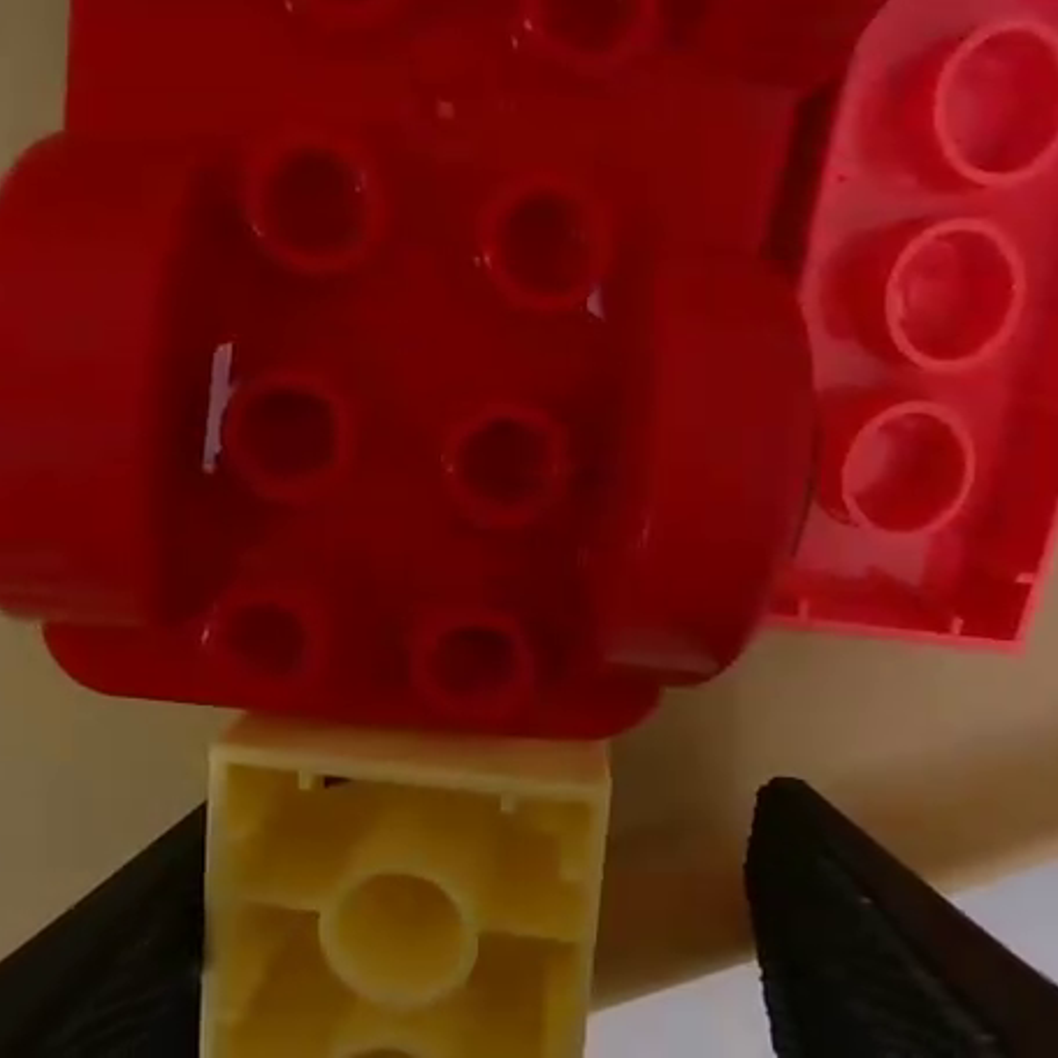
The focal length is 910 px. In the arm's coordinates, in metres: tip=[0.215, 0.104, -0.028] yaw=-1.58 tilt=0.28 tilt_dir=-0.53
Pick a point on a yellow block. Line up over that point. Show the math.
Yellow block: at (395, 931)
Where the gripper would land: (507, 838)
Error right in the image ~ -0.012 m
Error up in the image ~ 0.007 m (measured in the arm's xy plane; from this camera angle, the point appears below the landing spot)
Image right, in the arm's axes = (cos(yaw), sin(yaw)) = (cos(-1.58), sin(-1.58)) = (-0.009, -1.000)
Image up, in the arm's axes = (-sin(yaw), cos(yaw)) = (1.000, -0.009)
Move = error right * image right + error up * image up = -0.012 * (-0.009, -1.000) + 0.007 * (1.000, -0.009) = (0.007, 0.012) m
Goal = tip + move = (0.215, 0.104) + (0.007, 0.012) = (0.222, 0.116) m
Distance to move = sqrt(0.007**2 + 0.012**2) = 0.014 m
Already lined up (within 0.02 m)? 0.014 < 0.02, so yes
